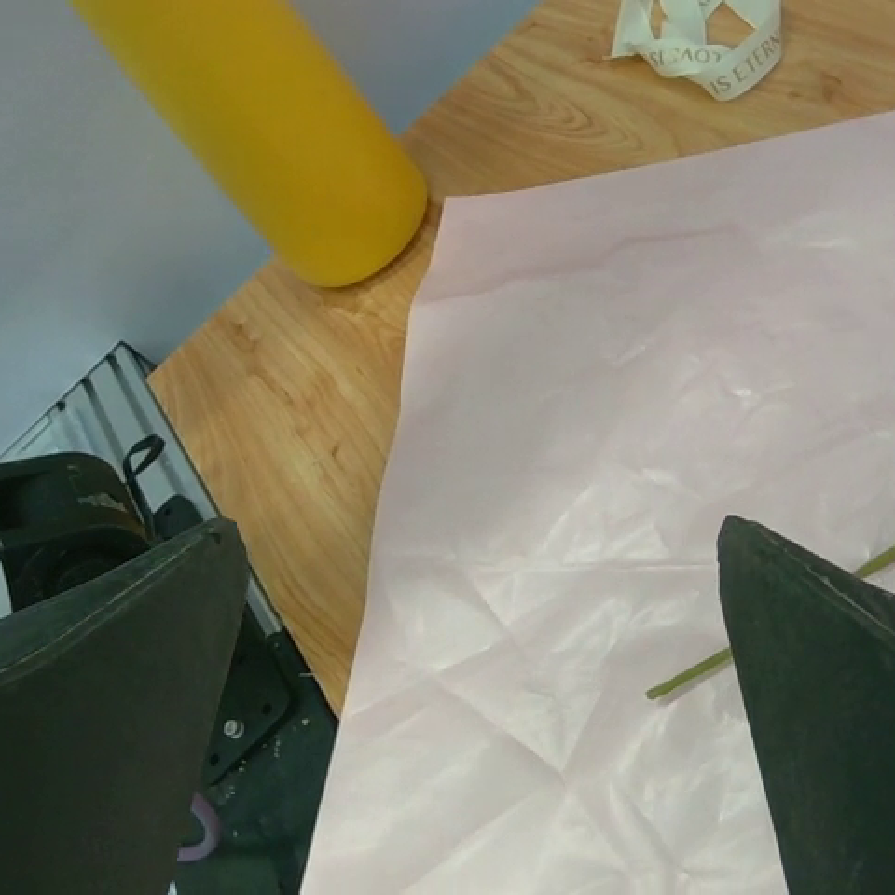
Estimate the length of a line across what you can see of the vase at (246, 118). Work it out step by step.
Actual span ≈ 10.7 cm
Edge pixels: (197, 159), (329, 52)
Apparent span = sqrt((329 - 197)^2 + (159 - 52)^2) = 170 px
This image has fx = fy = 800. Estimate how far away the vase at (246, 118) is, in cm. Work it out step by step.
Depth = focal length * actual span / apparent span = 800 * 10.7 / 170 = 50.4 cm
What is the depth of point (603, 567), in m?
0.397
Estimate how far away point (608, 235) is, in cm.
49.8
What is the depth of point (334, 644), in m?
0.450
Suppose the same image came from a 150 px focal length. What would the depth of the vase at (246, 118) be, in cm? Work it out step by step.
Depth = focal length * actual span / apparent span = 150 * 10.7 / 170 = 9.4 cm
